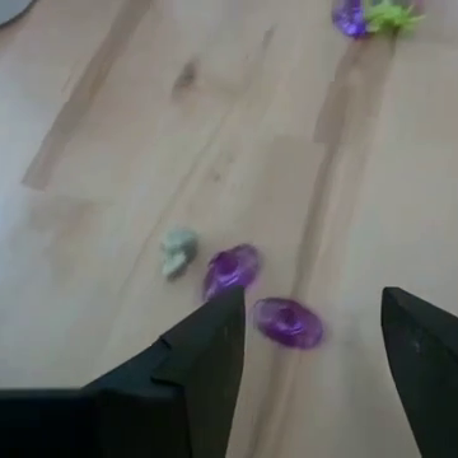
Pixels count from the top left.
<question>How far do I shift left or right to line up with the small purple trinket seen at (286,322)? Use m.</question>
<answer>Left 0.007 meters</answer>
<question>Gripper-frame vertical error to the small purple trinket seen at (286,322)? Use m.</question>
<answer>Down 0.019 meters</answer>
<question>Along the approach direction, how far is the small purple trinket seen at (286,322) past the fingertips? Use m.</question>
<answer>0.022 meters</answer>
